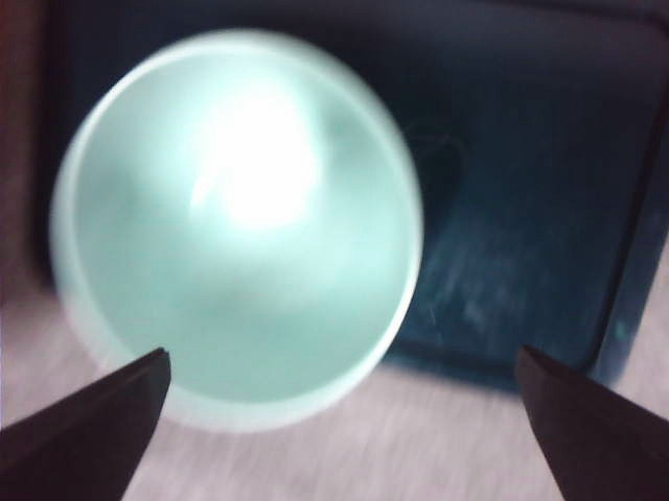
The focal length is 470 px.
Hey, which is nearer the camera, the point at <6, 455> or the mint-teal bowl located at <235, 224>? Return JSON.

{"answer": "point at <6, 455>"}

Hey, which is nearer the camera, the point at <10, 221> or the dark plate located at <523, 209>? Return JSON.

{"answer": "dark plate located at <523, 209>"}

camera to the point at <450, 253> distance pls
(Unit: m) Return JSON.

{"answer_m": 0.197}

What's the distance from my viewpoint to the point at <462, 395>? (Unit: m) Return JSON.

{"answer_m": 0.210}

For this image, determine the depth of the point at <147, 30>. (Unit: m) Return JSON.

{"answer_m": 0.200}

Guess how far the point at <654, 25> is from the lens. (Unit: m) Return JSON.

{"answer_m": 0.171}

